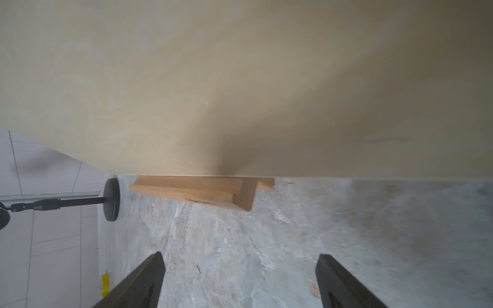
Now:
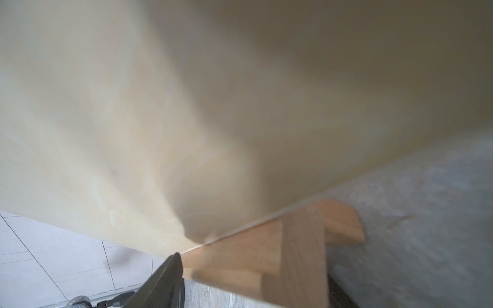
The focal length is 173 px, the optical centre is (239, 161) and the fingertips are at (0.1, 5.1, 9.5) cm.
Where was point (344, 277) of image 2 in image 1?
[257, 204]
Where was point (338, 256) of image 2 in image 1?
[258, 194]
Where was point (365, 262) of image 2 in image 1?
[268, 198]
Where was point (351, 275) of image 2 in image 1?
[260, 203]
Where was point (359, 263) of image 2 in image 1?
[266, 198]
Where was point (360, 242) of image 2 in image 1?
[270, 190]
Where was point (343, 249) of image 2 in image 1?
[261, 191]
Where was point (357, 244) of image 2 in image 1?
[268, 190]
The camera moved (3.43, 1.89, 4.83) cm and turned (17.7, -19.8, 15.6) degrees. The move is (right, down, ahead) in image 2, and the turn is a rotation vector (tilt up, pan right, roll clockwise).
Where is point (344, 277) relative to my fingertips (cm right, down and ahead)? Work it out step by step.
In image 1: (257, 204)
Lens distortion: small
Without the rotation = (257, 204) rotated by (-17.7, 19.8, -15.6) degrees = (353, 259)
Shift in y = 259 - 277 = -18 px
Pixels from centre = 259 - 161 = 98 px
Depth = (focal length · move down - pixels from centre · move ahead) / shift = (173 · 1.89 - 98 · 4.83) / (-18) = (326.97 - 473.34) / (-18) = -146.37 / (-18) = 8.1 cm
Right of the camera ≈ 5.0 cm
Down from the camera ≈ 5.1 cm
From the fingertips = (right, down, depth) - fingertips = (5.0, 5.1, 8.1) - (0.1, 5.1, 9.5) = (4.9, 0.0, -1.4) cm
Would the fingertips close on that exact spot? maybe
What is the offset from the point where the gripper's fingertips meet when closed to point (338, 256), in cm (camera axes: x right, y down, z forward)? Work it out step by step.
In image 1: (258, 194)
Lens distortion: small, but non-square pixels can throw off triangulation
Estimated depth ≈ 8.6 cm
Right of the camera ≈ 5.0 cm
Down from the camera ≈ 4.4 cm
From the fingertips = (right, down, depth) - fingertips = (5.0, 4.4, 8.6) - (0.1, 5.1, 9.5) = (4.9, -0.7, -0.9) cm
Would the fingertips close on that exact spot? maybe
